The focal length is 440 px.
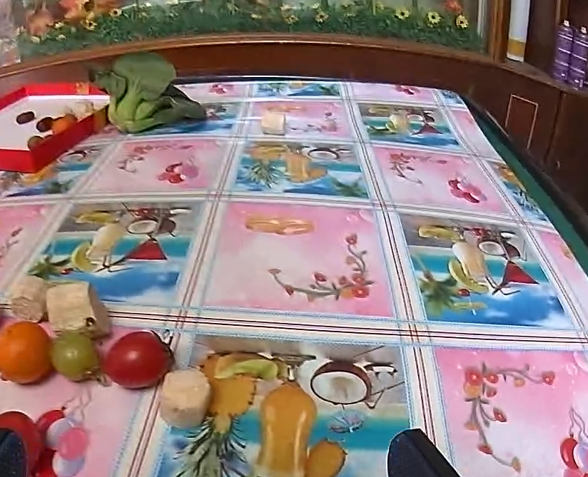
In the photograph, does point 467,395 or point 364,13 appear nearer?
point 467,395

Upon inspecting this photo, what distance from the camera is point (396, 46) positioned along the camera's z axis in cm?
128.3

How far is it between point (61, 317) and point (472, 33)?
1.528 m

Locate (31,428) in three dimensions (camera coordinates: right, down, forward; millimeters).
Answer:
(-123, 89, 166)

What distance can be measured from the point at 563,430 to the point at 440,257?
0.529 feet

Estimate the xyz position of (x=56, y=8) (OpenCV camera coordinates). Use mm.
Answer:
(-748, -826, 1194)

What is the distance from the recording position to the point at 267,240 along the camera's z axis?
33.3 cm

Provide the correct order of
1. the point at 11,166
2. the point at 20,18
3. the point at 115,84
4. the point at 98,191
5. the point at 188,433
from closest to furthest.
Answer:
the point at 188,433 < the point at 98,191 < the point at 11,166 < the point at 115,84 < the point at 20,18

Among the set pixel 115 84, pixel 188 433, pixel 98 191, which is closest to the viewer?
pixel 188 433

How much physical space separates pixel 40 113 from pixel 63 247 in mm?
405

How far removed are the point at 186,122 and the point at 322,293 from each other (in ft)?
1.165

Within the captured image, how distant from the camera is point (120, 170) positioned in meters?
0.433

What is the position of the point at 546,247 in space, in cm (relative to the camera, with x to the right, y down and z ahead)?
(23.3, -0.1, 35.5)

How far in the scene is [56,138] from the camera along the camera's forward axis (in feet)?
1.516

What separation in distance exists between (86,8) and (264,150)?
1.178m

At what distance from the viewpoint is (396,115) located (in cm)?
58.9

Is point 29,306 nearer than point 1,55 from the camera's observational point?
Yes

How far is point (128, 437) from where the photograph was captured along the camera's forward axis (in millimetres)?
188

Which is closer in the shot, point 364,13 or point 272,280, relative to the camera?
point 272,280

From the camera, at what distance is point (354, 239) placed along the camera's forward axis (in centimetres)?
33.9

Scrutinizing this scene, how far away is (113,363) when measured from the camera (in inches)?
7.99

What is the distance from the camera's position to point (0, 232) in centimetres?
33.8

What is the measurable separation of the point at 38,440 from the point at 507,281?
32.7 centimetres
